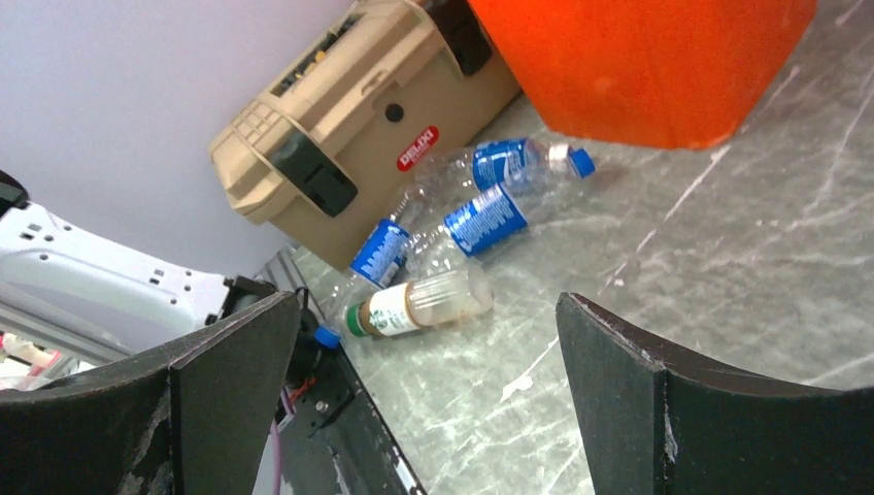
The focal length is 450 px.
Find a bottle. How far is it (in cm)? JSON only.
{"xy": [416, 304], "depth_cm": 46.8}
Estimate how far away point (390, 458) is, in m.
0.430
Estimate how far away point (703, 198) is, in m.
0.412
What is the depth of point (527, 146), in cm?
50.7
